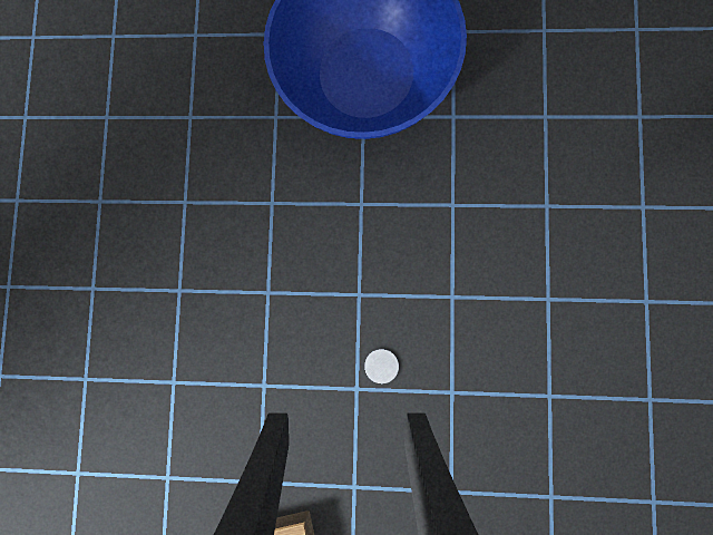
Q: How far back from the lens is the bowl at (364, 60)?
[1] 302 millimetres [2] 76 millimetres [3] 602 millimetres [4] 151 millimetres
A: [1]
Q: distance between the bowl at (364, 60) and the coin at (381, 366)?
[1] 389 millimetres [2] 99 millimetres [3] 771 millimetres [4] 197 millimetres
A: [4]
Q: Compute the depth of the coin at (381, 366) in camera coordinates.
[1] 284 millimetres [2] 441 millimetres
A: [1]
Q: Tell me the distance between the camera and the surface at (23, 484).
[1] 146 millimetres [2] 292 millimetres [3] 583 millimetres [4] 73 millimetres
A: [2]
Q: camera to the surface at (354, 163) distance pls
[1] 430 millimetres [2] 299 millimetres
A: [2]
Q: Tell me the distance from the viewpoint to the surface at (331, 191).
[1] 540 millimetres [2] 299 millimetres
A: [2]
